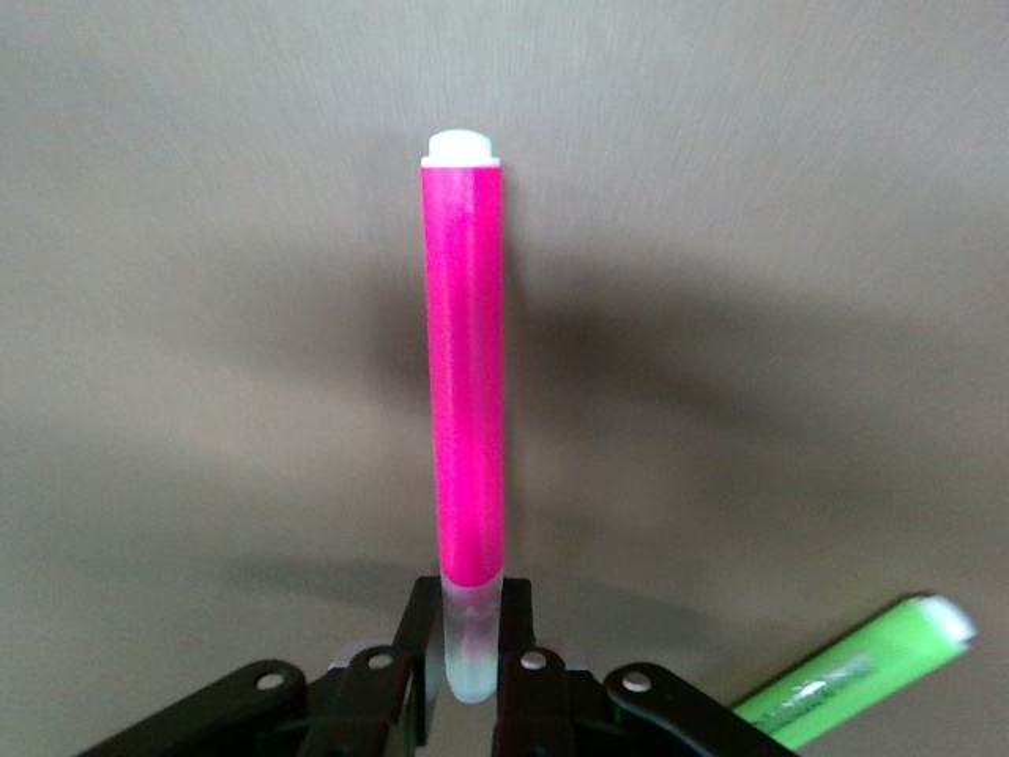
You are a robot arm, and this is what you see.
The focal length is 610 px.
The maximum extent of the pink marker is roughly five inches.
